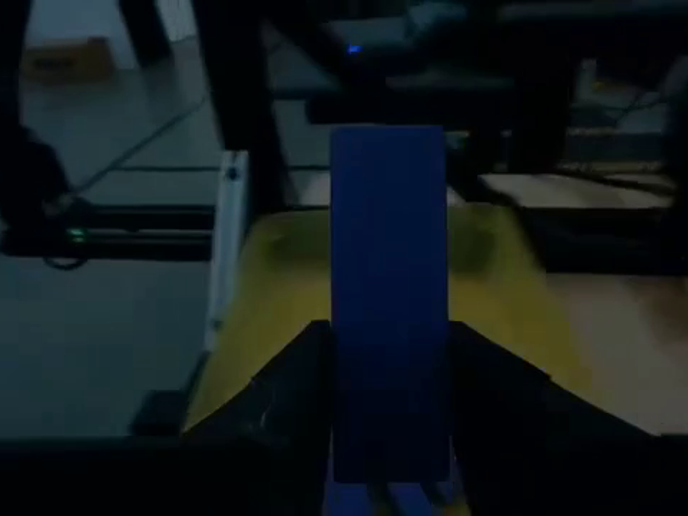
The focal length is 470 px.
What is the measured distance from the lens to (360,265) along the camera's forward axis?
0.303 feet

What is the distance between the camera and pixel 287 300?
1.194 ft

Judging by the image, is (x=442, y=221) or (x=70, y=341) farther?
(x=70, y=341)

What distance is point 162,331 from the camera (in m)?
1.546

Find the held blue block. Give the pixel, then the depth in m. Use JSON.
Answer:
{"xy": [386, 288], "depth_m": 0.092}

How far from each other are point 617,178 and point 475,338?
462mm

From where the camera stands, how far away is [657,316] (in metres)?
0.328

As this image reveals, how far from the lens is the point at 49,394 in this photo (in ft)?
4.448

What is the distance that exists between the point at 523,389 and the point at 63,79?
554.4cm

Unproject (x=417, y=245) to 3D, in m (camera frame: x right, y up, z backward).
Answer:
(0.015, 0.002, -0.092)

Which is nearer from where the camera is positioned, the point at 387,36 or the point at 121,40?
the point at 387,36

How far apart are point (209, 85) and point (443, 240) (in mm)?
298

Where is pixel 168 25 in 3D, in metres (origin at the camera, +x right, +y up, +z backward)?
(-2.029, 2.688, -5.338)

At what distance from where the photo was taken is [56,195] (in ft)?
1.511

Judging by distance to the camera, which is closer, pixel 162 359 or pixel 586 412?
pixel 586 412

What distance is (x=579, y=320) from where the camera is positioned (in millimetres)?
332

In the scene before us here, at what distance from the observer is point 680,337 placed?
1.018 feet

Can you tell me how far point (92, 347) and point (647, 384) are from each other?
160.1cm
